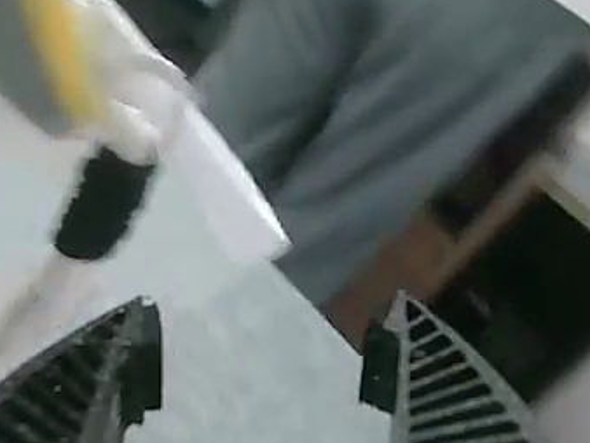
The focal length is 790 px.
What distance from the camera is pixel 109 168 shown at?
0.608 feet

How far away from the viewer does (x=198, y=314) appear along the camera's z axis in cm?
49.9

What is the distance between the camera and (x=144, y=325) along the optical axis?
0.122 m

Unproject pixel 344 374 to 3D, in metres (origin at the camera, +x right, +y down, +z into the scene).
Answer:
(0.033, 0.103, 0.548)

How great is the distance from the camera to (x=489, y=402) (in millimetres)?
101

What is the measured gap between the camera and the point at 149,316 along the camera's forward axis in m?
0.124

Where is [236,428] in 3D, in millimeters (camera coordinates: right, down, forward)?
(-33, 114, 443)

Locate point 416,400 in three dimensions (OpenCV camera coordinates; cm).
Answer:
(1.5, 2.3, 10.4)

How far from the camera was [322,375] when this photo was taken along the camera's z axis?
1.738 ft

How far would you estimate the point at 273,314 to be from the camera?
1.796 feet

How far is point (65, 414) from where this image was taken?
10.0cm

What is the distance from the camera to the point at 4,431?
9.6cm
